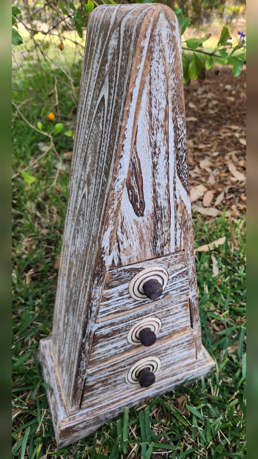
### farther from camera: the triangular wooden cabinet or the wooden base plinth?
wooden base plinth

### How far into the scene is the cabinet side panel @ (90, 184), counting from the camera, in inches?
19

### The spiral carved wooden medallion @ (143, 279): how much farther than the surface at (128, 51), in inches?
4

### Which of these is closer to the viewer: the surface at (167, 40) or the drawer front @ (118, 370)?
surface at (167, 40)

